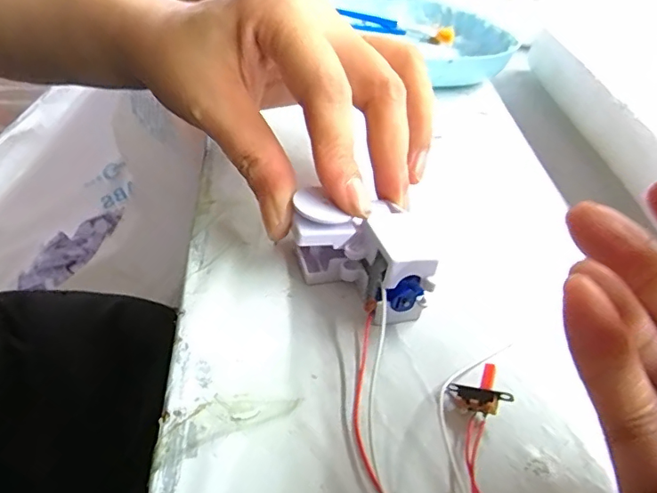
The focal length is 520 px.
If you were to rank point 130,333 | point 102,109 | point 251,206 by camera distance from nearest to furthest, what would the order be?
point 251,206 < point 130,333 < point 102,109

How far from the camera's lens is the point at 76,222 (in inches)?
32.54

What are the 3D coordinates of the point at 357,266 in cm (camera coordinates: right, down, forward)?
(1.0, 0.7, 17.9)

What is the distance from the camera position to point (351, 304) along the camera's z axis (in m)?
0.18

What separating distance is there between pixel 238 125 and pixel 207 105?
15mm

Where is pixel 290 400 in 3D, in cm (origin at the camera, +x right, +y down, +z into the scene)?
(-1.1, 4.4, 15.0)

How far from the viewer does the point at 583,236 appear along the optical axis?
0.13 m

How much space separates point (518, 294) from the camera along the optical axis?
257 mm

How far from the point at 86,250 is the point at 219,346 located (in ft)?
2.44

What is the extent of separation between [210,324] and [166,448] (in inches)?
1.69

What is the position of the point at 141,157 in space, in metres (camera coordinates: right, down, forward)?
(-0.210, -0.101, 0.589)

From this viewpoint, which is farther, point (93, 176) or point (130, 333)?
point (93, 176)

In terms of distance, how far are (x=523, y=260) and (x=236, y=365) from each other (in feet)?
0.53

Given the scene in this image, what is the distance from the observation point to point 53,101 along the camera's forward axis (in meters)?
0.68

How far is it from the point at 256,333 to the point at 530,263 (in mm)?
151

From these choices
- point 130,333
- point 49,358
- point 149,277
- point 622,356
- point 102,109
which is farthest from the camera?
point 102,109

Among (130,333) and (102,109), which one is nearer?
(130,333)

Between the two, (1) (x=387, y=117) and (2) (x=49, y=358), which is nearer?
(1) (x=387, y=117)

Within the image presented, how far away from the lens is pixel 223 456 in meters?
0.14

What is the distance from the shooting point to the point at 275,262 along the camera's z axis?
0.642ft

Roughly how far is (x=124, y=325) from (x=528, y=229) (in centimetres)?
28.1

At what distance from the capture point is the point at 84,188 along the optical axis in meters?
0.81

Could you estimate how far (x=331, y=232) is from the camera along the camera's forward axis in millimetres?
175
